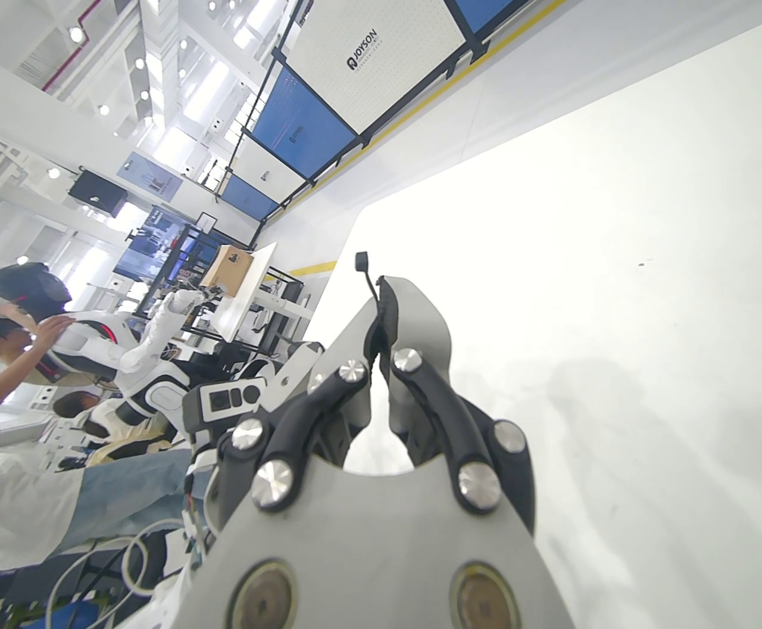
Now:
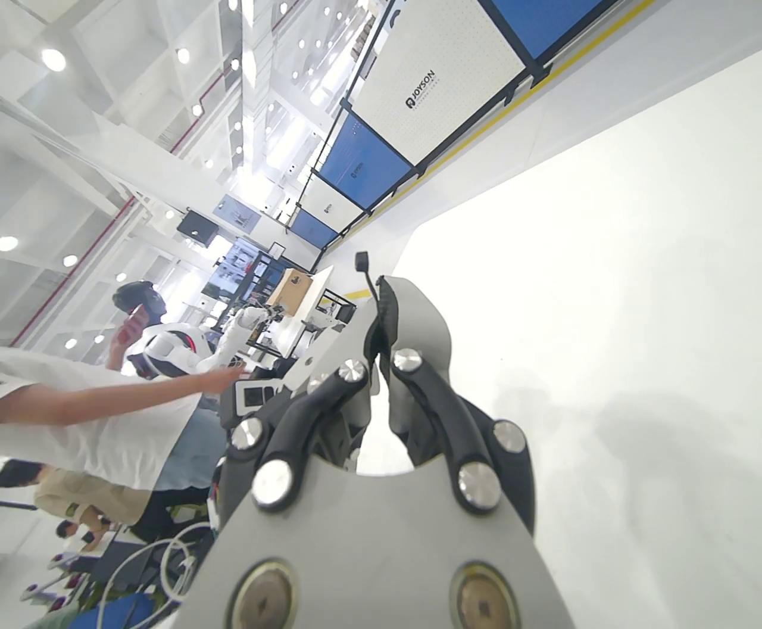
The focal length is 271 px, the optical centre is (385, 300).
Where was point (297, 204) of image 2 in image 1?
[228, 168]
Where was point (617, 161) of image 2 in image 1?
[535, 168]
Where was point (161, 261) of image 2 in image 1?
[50, 232]
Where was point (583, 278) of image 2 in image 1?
[507, 272]
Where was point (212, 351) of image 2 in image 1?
[137, 340]
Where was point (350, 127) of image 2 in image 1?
[285, 82]
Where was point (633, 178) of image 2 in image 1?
[546, 187]
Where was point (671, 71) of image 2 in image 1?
[588, 66]
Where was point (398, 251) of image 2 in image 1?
[347, 226]
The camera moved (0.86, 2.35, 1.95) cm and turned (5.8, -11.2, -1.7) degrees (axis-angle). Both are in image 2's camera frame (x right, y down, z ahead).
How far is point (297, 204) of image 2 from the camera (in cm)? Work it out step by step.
Same point in image 1: (228, 168)
Lens distortion: small
Without the rotation = (228, 168) rotated by (-5.8, 11.2, 1.7) degrees = (300, 206)
Shift in x = 300 − 297 = 3 px, too small to triangulate
Estimated depth ≈ 470.7 cm
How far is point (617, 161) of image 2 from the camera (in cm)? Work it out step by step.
Same point in image 1: (535, 168)
Lens distortion: small
Without the rotation = (535, 168) rotated by (-5.8, 11.2, 1.7) degrees = (608, 190)
Shift in y = 190 − 161 = 29 px
Pixels from centre = 190 − 300 = -110 px
Depth = (focal length × move down − pixels from centre × move ahead) / shift = (271 × 2.35 − (-110) × 1.95) / 29 = (636.85 − (-214.5)) / 29 = 851.35 / 29 = 29.4 cm
